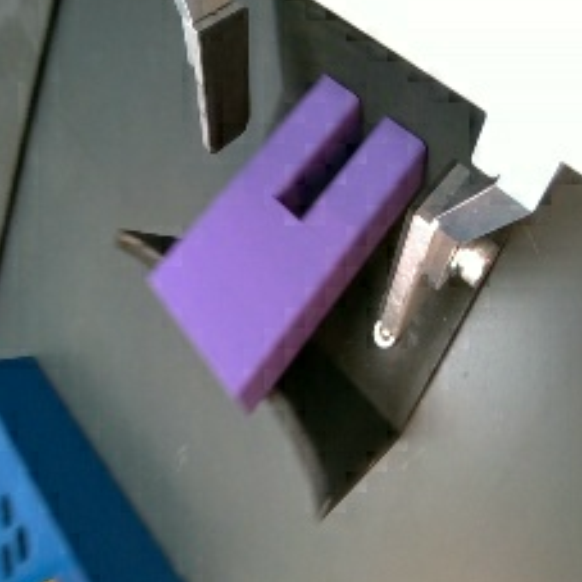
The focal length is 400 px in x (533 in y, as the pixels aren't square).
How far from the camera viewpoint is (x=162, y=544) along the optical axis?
26.6 cm

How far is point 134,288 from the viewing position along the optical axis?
11.05 inches

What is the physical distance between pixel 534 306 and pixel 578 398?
0.094ft

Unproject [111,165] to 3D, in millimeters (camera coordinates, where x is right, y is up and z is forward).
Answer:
(-135, 71, 296)

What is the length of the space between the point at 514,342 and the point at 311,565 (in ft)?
0.422

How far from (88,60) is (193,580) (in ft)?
0.984

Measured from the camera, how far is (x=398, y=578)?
184mm

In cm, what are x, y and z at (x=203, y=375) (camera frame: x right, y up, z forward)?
(-5.4, -3.9, 24.7)

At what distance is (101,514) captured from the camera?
26.5cm

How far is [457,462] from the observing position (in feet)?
0.562

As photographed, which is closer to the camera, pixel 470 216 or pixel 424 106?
pixel 470 216

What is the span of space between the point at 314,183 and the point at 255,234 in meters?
0.034

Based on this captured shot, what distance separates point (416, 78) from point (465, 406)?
0.101 metres

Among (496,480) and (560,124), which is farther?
(496,480)

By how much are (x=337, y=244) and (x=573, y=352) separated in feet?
0.304

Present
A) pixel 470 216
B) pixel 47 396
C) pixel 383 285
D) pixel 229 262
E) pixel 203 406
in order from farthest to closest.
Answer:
pixel 47 396 > pixel 203 406 > pixel 383 285 > pixel 229 262 > pixel 470 216

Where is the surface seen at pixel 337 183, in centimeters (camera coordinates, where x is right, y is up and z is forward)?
(1.8, 3.1, 15.5)

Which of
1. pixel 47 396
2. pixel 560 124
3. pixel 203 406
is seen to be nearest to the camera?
pixel 560 124

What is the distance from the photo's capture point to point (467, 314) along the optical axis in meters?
0.169

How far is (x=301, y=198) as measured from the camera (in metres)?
0.166

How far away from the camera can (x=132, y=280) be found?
283mm

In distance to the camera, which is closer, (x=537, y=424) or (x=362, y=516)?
(x=537, y=424)

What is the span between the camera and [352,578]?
0.196m
